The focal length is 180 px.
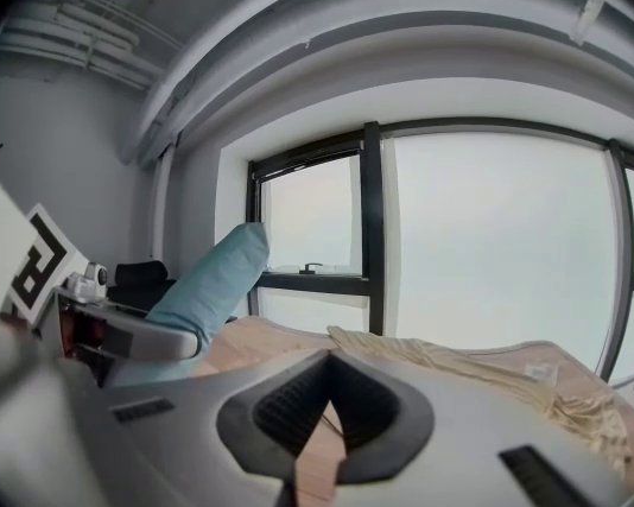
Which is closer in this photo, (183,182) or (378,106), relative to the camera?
(378,106)

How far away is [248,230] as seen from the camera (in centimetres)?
19.3

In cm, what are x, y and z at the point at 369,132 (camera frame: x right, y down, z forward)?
(28.1, -66.5, 85.5)

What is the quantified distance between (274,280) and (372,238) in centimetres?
71.8

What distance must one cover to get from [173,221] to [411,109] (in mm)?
1954

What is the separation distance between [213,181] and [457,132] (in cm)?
151.2

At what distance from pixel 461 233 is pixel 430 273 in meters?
0.260

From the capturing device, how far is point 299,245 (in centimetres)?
118.3

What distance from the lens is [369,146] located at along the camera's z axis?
0.859 meters

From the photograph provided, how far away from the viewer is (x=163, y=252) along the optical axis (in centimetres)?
125.4

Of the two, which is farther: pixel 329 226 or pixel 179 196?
pixel 179 196

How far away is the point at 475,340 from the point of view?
687 millimetres

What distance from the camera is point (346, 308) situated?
1012 mm

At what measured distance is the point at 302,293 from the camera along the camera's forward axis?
45.32 inches

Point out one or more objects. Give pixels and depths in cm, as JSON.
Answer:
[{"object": "umbrella", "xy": [207, 285], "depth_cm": 15.4}]

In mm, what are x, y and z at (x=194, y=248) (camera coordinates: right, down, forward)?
(-904, -40, 1189)

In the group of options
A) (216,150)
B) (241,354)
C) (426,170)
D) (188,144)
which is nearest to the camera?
(241,354)

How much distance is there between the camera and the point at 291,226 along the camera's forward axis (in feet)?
3.969
